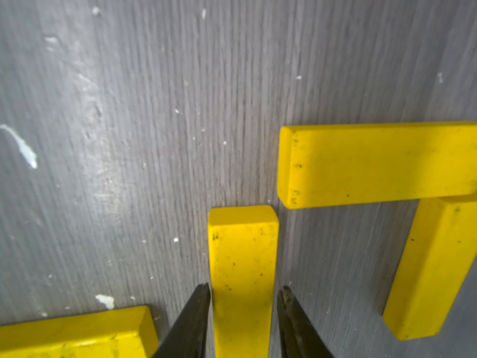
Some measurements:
Depth aside, aligning with the yellow building block seen at (x=452, y=221) needs a move of 9 centimetres right and 3 centimetres up.
Going by the hand-eye camera, the hand must shift toward the yellow bar seen at (x=243, y=229) up.
